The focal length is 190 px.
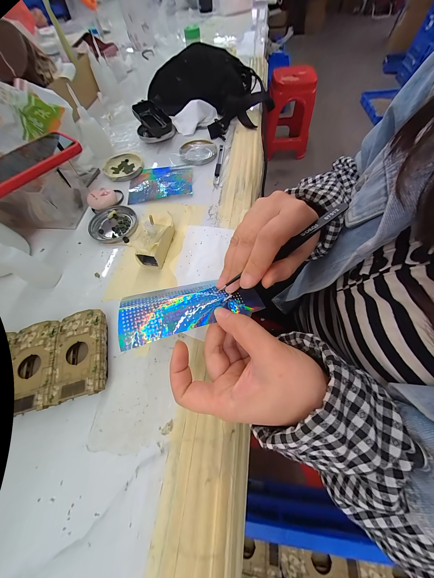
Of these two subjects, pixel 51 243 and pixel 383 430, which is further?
pixel 51 243

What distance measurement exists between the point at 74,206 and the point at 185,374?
14.13 inches

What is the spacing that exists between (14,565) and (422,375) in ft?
1.168

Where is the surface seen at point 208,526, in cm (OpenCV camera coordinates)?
(-0.7, 19.8, 15.8)

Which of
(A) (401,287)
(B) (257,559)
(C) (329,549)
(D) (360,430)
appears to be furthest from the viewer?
(B) (257,559)

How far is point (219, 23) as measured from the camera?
926mm

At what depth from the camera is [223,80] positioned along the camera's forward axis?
0.452m

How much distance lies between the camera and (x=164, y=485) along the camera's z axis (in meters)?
0.175

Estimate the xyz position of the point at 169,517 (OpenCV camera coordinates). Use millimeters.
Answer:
(-41, 198, 164)

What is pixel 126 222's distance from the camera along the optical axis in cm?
32.8

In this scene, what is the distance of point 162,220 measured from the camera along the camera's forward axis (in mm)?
282

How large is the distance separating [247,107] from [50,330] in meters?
0.571

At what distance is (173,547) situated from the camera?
15.4cm

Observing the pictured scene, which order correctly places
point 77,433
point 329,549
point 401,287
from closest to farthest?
point 401,287, point 77,433, point 329,549

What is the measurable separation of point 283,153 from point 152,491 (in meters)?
1.963

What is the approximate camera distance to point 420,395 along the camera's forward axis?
0.409 feet

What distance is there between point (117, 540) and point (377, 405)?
239 mm

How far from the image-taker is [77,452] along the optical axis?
0.189 meters

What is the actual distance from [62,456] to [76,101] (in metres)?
0.559

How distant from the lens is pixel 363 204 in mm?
195

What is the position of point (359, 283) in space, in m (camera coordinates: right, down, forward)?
(0.141, -0.006, 0.188)

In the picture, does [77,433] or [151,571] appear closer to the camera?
[151,571]

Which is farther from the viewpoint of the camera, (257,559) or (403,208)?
(257,559)
